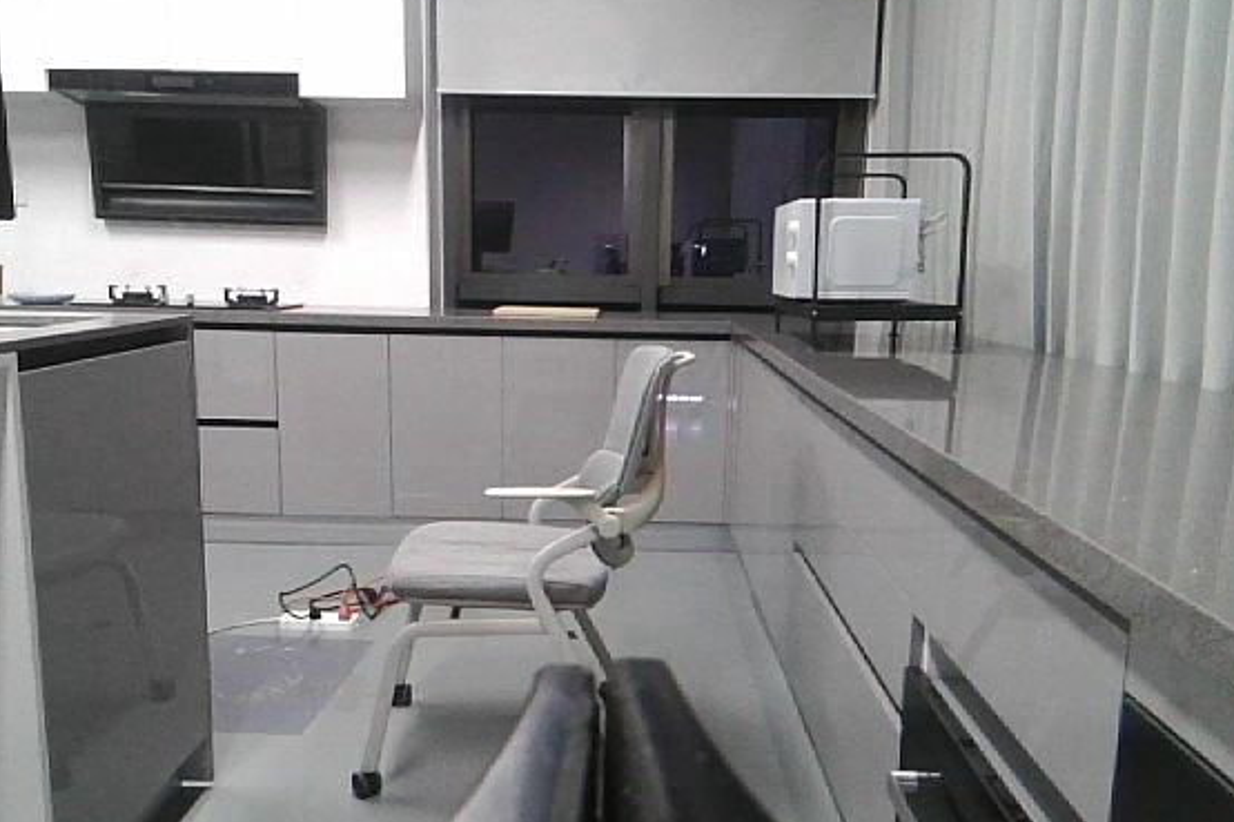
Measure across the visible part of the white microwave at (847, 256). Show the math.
Real size ~ 24.0 cm
Opposite edges: (847, 199), (847, 299)
Size in pixels = 299 - 199 = 100 px
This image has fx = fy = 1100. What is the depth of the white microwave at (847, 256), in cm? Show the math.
Distance = focal length * real size / size in pixels = 1100 * 24.0 / 100 = 264.0 cm
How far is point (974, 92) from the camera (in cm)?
328.8
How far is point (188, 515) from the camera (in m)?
2.050
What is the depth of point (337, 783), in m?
2.188
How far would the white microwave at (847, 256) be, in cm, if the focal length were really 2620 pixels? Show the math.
Distance = focal length * real size / size in pixels = 2620 * 24.0 / 100 = 628.8 cm
